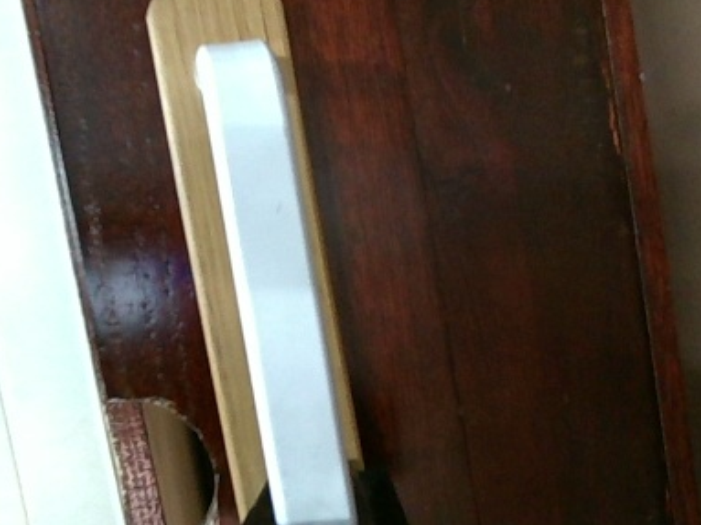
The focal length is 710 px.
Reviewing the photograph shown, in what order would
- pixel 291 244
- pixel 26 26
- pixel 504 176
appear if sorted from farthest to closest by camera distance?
1. pixel 504 176
2. pixel 26 26
3. pixel 291 244

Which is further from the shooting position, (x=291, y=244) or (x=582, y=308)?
(x=582, y=308)

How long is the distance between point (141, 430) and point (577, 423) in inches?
6.31

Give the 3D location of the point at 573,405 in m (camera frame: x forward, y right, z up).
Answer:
(0.254, 0.081, -0.051)

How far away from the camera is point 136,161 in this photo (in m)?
0.150

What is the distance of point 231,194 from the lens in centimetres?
12.6

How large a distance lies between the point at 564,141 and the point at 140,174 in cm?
15.1

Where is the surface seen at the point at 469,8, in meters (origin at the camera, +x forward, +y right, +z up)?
(0.231, 0.039, 0.084)

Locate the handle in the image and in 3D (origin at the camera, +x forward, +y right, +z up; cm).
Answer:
(273, 326), at (12.7, -1.3, -1.1)

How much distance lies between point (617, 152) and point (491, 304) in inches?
2.74

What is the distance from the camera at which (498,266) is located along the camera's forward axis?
244 millimetres

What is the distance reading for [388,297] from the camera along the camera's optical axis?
16.0 cm

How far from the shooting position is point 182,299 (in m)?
0.153

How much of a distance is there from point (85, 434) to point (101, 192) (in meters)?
0.109

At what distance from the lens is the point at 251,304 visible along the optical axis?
126 mm

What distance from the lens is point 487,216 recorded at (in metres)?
0.241

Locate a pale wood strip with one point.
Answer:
[193, 160]

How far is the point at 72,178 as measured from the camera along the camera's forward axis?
0.487ft

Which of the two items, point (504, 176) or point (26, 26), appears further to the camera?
point (504, 176)
